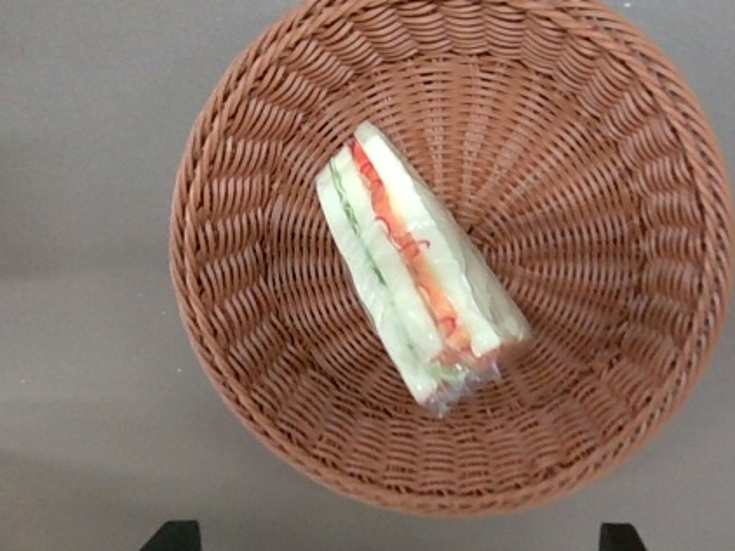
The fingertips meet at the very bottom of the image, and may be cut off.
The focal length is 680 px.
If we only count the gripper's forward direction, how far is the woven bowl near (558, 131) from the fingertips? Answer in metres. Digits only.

0.228

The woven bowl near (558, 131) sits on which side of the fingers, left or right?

right

